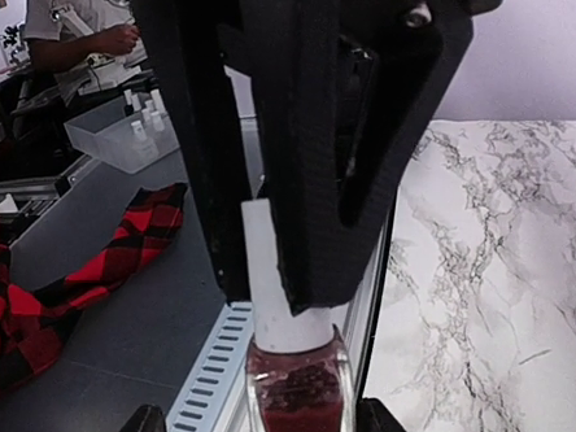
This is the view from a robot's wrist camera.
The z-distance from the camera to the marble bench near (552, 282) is 0.33 m.
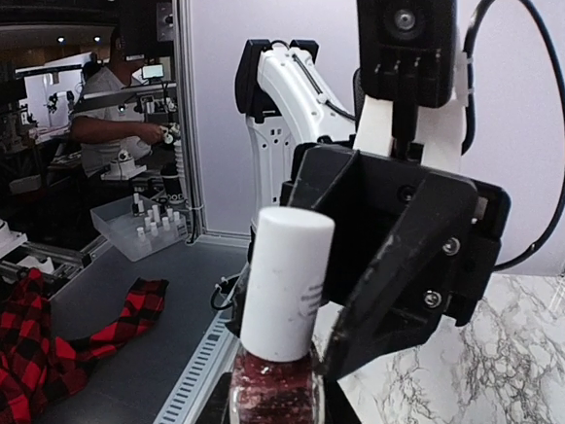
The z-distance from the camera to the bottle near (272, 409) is 0.06 m.
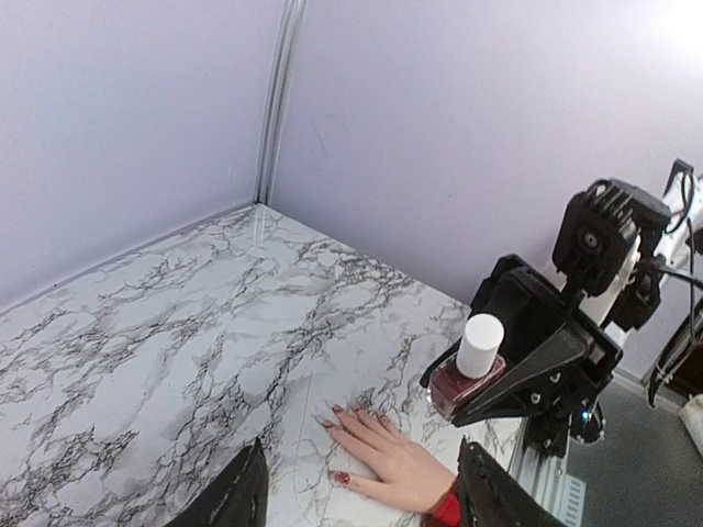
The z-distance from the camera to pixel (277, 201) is 0.92 m.
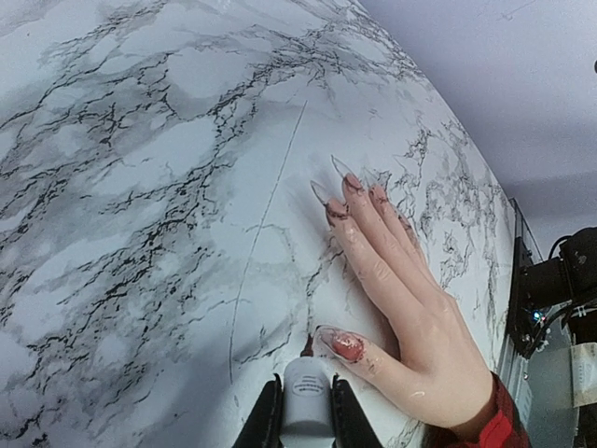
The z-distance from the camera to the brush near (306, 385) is 0.08 m.
